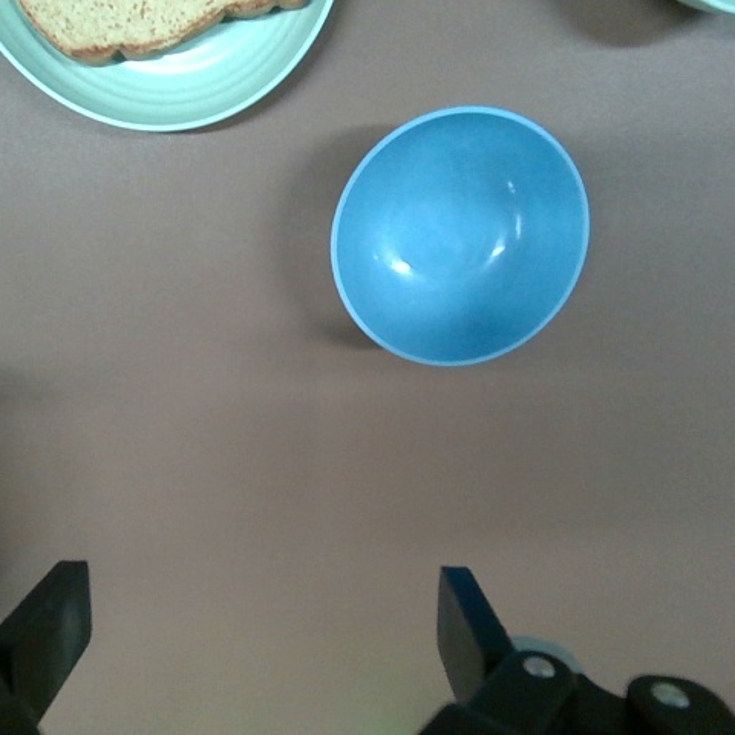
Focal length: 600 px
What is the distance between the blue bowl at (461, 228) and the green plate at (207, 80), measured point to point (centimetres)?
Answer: Just about 16.8 cm.
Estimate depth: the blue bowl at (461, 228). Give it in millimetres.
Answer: The blue bowl at (461, 228) sits about 356 mm away.
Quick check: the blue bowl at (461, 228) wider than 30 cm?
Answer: no
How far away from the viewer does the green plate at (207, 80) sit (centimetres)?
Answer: The green plate at (207, 80) sits about 32.5 cm away.
